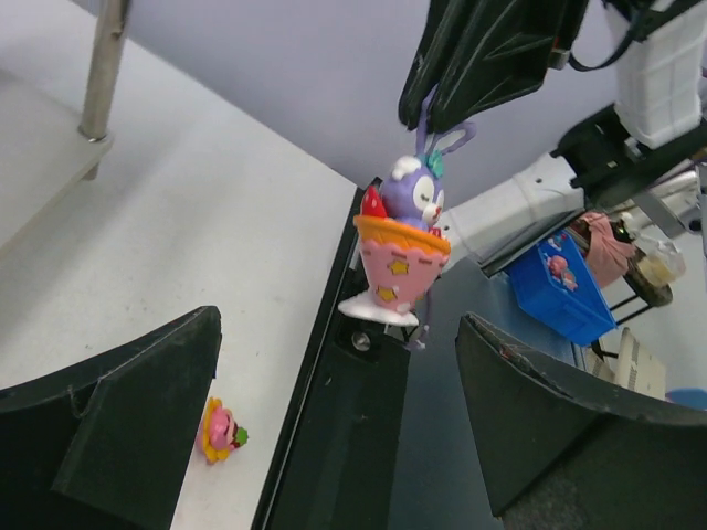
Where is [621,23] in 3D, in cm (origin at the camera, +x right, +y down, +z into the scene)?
(19.8, -18.0, 31.4)

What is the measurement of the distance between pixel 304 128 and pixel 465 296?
0.436 m

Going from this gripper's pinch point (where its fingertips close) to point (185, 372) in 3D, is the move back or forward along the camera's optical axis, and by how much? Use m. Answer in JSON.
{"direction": "back", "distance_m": 0.030}

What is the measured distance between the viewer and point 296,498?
447 millimetres

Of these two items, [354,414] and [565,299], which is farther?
[565,299]

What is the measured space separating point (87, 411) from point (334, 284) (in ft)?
1.878

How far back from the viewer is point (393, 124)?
778 millimetres

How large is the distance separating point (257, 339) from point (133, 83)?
446 mm

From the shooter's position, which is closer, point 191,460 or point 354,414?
point 191,460

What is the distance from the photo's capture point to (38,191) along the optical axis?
1.345 ft

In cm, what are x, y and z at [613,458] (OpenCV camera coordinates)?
(3.7, 2.7, 6.0)

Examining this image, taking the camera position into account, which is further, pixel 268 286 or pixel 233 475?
pixel 268 286

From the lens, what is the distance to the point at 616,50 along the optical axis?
34.7 cm

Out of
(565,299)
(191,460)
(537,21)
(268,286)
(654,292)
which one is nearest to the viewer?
(537,21)

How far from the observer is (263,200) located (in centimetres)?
66.6

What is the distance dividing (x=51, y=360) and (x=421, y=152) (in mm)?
390

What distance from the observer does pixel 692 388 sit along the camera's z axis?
202.4 cm

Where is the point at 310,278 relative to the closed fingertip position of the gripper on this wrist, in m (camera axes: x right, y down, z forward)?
(-0.053, -0.004, 0.481)

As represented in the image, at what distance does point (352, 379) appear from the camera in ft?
1.868

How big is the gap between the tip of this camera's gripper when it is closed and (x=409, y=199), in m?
0.072

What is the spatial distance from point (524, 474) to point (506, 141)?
2.504ft

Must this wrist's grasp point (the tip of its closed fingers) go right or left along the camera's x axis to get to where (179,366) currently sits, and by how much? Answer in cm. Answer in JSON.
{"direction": "left", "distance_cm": 4.1}

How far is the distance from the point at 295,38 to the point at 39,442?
76.0 cm

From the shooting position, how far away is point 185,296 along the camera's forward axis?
50.6cm

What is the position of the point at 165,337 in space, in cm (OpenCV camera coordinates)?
(-4.8, 1.7, 11.1)

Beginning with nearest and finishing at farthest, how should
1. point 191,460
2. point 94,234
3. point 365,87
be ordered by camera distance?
point 191,460, point 94,234, point 365,87

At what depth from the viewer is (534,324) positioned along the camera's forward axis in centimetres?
89.8
